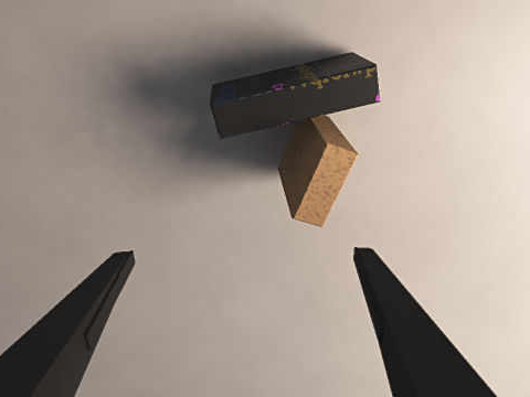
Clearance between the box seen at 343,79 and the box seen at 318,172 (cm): 0.6
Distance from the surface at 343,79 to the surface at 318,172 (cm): 4.6
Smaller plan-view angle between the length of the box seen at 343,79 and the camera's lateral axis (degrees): 13
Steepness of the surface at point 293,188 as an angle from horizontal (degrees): 90
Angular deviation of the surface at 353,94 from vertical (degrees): 90
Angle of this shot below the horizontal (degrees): 63
